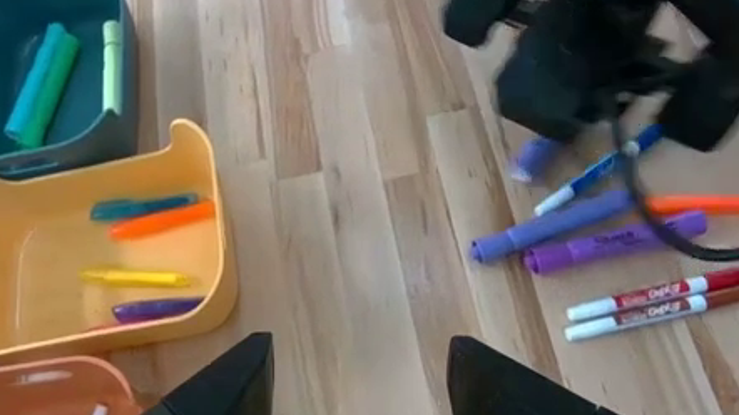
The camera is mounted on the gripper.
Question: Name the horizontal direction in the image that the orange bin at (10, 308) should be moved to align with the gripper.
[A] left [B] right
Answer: B

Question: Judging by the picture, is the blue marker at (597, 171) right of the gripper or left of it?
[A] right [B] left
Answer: A

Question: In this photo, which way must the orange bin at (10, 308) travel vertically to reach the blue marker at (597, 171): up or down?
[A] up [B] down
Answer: A

